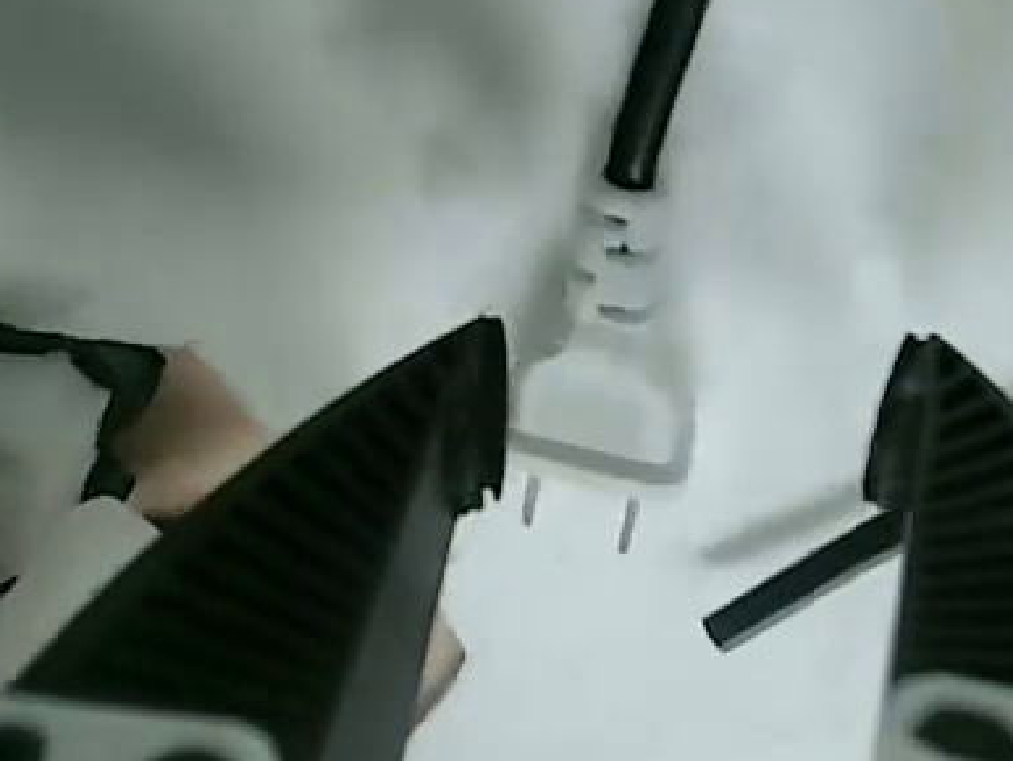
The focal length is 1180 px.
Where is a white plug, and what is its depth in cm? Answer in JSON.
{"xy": [604, 408], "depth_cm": 16.3}
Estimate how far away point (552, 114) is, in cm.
13.9
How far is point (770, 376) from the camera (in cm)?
15.9
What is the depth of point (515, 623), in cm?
19.8
